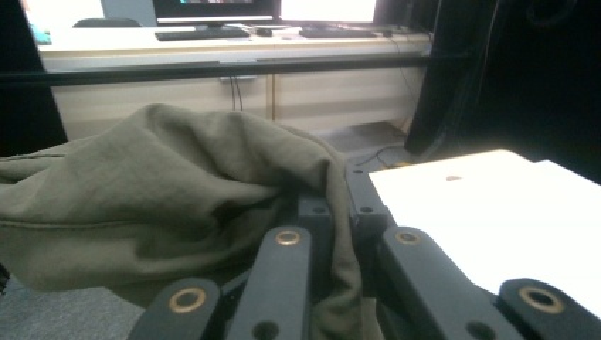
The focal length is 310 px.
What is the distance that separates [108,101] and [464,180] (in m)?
1.295

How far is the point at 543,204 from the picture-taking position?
1.850ft

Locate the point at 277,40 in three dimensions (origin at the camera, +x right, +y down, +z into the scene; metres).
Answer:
(-0.113, -0.620, 1.463)

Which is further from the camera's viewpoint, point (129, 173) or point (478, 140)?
point (478, 140)

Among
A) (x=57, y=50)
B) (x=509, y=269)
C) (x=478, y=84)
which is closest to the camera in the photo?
(x=509, y=269)

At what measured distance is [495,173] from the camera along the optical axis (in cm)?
64.6

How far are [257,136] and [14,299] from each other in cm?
143.7

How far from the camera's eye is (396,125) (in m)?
2.166

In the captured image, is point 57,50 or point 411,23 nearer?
point 57,50

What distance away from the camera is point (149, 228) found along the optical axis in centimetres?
9.8

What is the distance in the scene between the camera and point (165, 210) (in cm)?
9.3

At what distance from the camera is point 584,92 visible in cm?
112.9

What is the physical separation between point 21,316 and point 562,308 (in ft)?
4.674

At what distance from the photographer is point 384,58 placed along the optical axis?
135.1cm

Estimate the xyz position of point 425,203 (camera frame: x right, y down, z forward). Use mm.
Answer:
(223, 59, 548)

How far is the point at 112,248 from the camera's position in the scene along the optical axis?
0.096m

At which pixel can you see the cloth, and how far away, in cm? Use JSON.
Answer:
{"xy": [162, 191], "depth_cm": 9.2}

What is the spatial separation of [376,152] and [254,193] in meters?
2.046
